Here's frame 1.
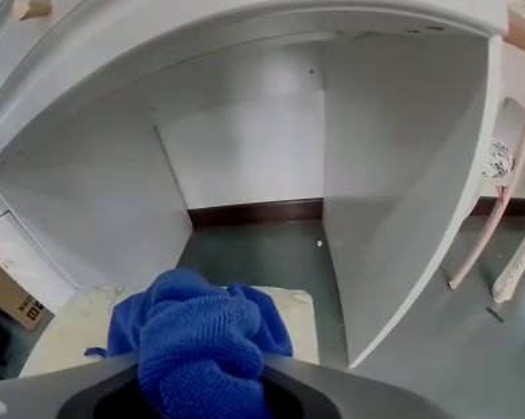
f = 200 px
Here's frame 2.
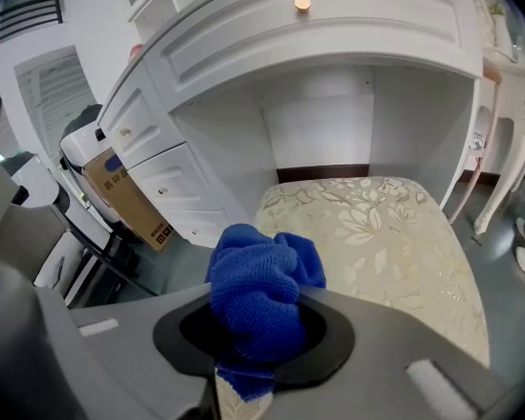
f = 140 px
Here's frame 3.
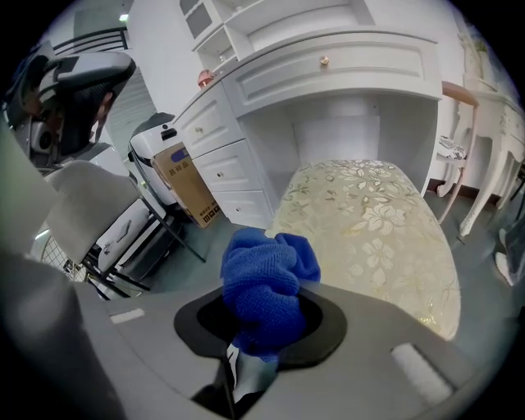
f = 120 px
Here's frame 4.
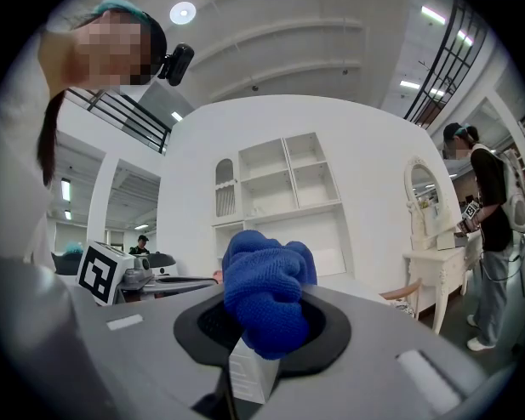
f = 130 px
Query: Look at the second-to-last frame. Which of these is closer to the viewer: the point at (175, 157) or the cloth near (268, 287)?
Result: the cloth near (268, 287)
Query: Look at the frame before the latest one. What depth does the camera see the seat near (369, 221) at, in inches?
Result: around 4.6 inches
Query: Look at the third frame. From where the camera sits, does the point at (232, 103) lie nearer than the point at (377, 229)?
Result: no
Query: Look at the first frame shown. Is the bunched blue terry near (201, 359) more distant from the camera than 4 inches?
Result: no
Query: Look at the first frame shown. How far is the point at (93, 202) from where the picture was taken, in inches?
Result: around 14.8 inches
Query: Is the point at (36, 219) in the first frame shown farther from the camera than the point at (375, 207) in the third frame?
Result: yes
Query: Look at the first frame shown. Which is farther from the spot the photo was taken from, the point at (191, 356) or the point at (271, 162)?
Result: the point at (271, 162)
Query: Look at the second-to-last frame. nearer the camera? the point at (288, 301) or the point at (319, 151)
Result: the point at (288, 301)
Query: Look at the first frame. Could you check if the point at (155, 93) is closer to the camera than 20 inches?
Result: no
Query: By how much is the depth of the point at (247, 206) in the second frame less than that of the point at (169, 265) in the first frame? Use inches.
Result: 4.3 inches
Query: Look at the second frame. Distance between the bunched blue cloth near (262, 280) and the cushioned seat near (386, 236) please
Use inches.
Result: around 4.8 inches
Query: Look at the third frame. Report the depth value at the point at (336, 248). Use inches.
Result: around 4.4 inches
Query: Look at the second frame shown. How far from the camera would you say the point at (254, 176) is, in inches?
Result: around 25.2 inches
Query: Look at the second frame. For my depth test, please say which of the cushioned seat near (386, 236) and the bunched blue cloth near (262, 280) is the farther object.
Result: the cushioned seat
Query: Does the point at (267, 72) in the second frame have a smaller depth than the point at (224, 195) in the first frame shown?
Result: yes
